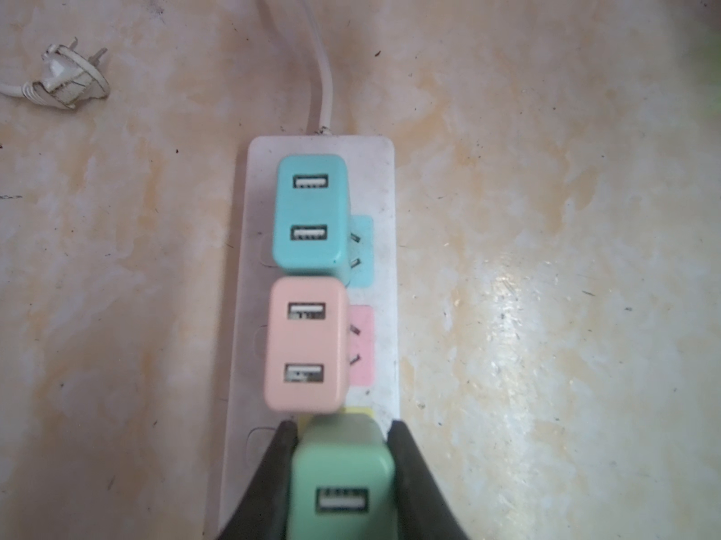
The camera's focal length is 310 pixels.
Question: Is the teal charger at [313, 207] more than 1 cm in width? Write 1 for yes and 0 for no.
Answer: 1

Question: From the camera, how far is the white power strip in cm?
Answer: 15.9

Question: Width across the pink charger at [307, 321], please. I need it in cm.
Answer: 2.5

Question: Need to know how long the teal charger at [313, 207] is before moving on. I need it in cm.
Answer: 4.1

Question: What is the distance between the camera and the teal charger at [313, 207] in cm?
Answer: 10.5

